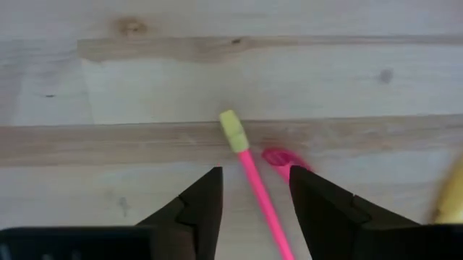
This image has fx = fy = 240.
Determine whether the yellow highlighter at <451, 201> must move left or right to become horizontally centred in the image. Format: JSON
Answer: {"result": "left"}
In screen terms, is the pink pen at <232, 126> up or down from the yellow highlighter at <451, 201>? Format: JSON
Answer: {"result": "up"}
From the gripper, is the pink pen at <232, 126> toward the right or left edge of the image? Format: JSON
Answer: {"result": "left"}
